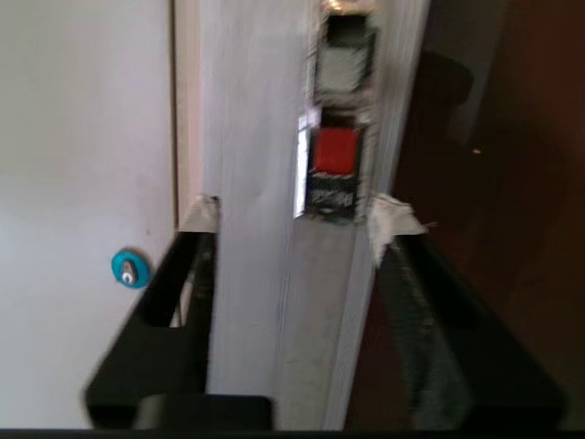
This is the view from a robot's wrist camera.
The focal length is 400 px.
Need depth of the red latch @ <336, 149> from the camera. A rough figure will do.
Around 0.14 meters.

